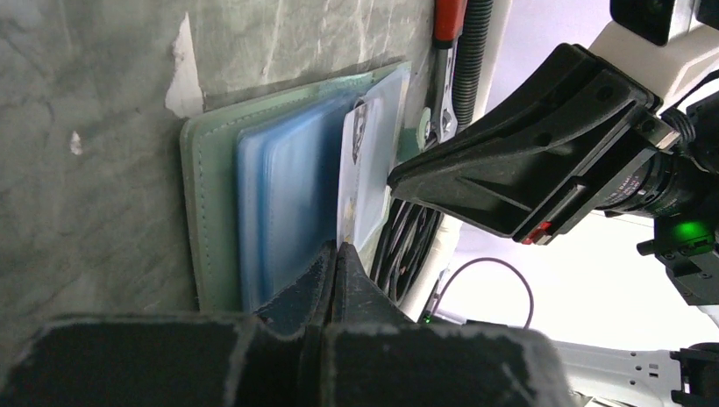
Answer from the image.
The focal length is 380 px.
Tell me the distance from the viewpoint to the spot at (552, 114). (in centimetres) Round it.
19
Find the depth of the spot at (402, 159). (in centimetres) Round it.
23
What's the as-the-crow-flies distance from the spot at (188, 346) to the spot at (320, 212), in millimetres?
115
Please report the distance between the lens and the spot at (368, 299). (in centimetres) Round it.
9
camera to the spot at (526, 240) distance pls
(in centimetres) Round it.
23
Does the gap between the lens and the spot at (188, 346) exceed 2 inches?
Nope.
